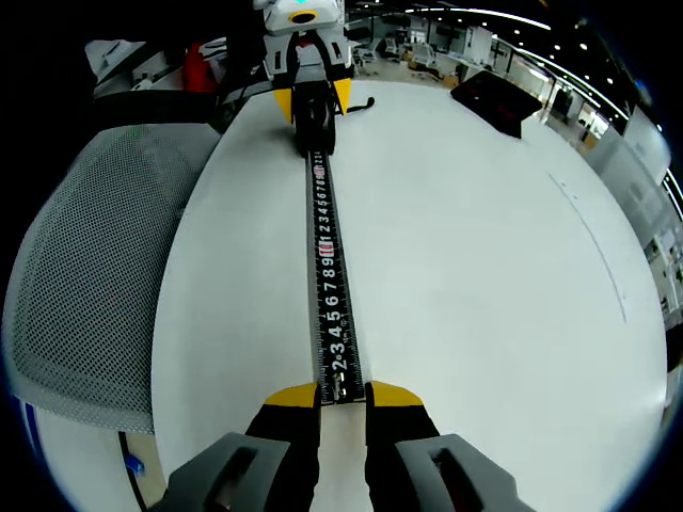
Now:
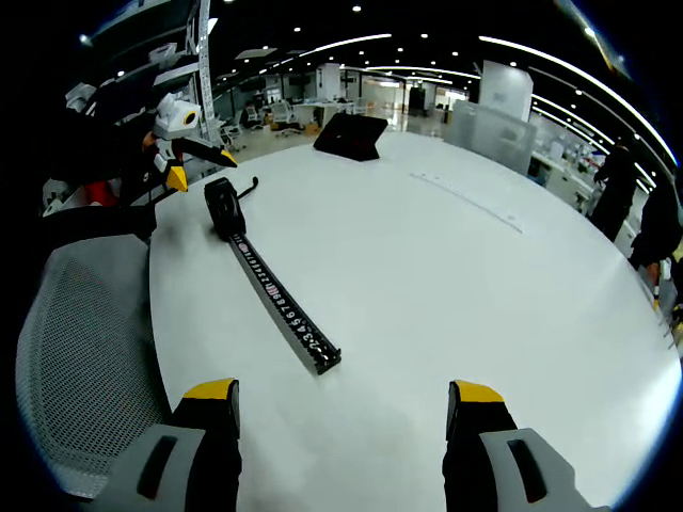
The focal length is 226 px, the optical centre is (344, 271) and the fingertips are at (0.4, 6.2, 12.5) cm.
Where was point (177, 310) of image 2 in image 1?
[211, 223]
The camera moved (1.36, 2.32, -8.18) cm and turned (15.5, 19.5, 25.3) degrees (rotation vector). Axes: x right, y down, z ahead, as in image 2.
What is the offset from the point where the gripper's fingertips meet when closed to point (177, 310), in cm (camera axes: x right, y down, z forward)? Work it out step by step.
Match in image 1: (211, 223)
Lens distortion: too large to triangulate
Estimated depth ≈ 21.4 cm
Right of the camera ≈ -19.9 cm
Down from the camera ≈ 4.7 cm
Offset = (right, down, depth) − fingertips = (-19.9, 4.7, 21.4) − (0.4, 6.2, 12.5) = (-20.3, -1.5, 8.9) cm
Would closing now pinch that exact spot? no
